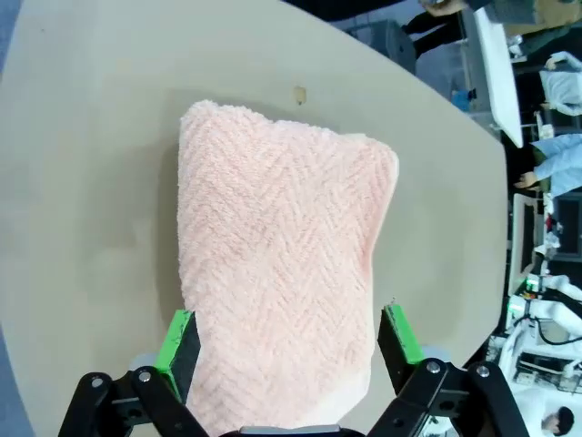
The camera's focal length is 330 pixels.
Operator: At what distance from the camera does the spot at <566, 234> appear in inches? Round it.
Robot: 131 in
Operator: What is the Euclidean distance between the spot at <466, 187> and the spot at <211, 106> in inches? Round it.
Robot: 24 in
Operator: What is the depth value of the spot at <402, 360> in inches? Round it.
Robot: 4 in
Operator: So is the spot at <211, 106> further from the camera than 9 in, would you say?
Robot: No
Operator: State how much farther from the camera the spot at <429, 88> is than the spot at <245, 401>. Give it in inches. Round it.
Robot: 12 in
